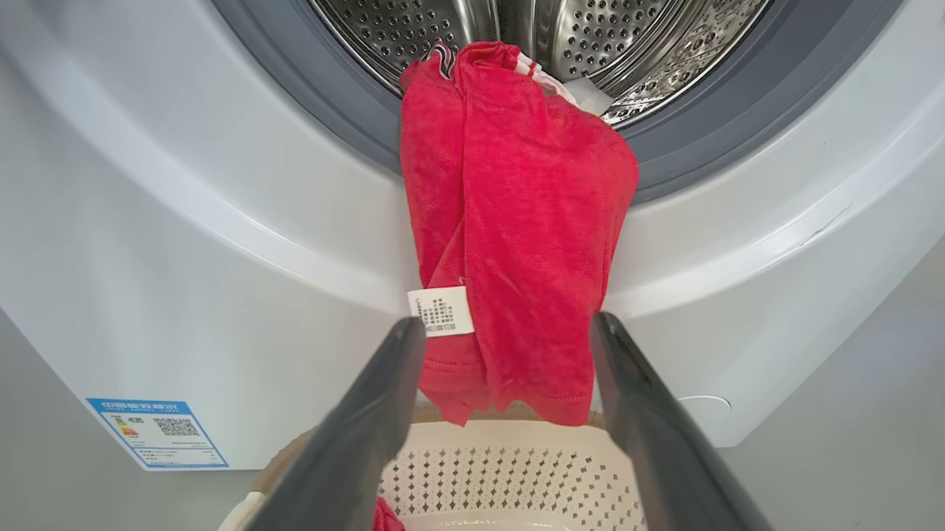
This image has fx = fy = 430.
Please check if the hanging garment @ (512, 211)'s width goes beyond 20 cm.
No
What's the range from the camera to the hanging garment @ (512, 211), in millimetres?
193 mm
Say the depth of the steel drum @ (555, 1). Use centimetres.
48.0 cm
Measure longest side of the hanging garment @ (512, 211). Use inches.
8.1 in
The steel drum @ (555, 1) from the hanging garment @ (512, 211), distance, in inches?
15.4 in
